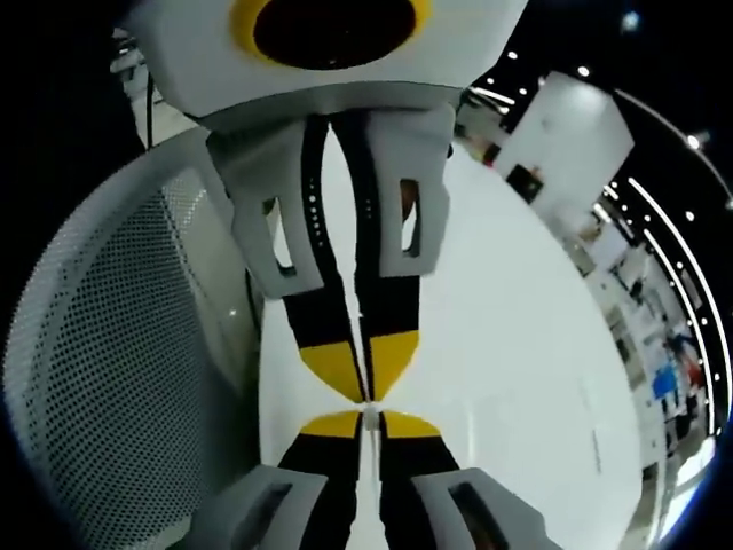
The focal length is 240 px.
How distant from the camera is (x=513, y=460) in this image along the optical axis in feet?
0.672

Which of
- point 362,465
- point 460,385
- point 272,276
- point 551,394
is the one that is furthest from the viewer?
point 551,394

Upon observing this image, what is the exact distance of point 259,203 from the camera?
7.2cm

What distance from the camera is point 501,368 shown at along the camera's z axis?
0.939 ft

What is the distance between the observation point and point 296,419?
0.173m

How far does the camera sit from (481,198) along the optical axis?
0.701 m

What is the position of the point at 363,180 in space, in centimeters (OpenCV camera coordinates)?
(-0.2, -3.8, 7.8)

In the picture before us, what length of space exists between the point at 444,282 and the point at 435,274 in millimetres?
18

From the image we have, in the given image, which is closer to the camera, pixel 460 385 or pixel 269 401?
pixel 269 401

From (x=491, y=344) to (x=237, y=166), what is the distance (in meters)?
0.348

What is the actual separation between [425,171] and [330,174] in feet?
1.343

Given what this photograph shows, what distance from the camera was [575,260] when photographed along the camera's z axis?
1847mm

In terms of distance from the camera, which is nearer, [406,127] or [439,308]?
[406,127]

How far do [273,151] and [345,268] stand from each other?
23.0cm

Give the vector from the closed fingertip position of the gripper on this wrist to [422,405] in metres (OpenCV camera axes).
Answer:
(0.043, 0.058, 0.093)

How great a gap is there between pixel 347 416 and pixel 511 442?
0.260 meters

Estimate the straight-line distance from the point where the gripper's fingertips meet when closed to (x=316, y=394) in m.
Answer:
0.092

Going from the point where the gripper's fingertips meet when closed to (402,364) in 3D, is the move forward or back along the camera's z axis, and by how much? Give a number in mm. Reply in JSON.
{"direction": "back", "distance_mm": 20}

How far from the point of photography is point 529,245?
0.638 m

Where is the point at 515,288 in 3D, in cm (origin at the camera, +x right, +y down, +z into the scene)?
(30.3, -0.8, 43.1)

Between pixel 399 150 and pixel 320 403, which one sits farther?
pixel 320 403

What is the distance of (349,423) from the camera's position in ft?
0.301

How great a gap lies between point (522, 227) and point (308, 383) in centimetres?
86.8

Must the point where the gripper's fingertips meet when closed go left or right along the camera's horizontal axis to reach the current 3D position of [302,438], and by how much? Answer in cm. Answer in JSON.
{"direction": "left", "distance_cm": 3.6}

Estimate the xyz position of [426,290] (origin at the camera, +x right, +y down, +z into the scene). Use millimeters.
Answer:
(79, -2, 322)

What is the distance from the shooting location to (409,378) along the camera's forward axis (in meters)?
0.234

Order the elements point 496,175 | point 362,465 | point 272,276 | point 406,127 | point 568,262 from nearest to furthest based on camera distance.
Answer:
point 406,127
point 272,276
point 362,465
point 568,262
point 496,175
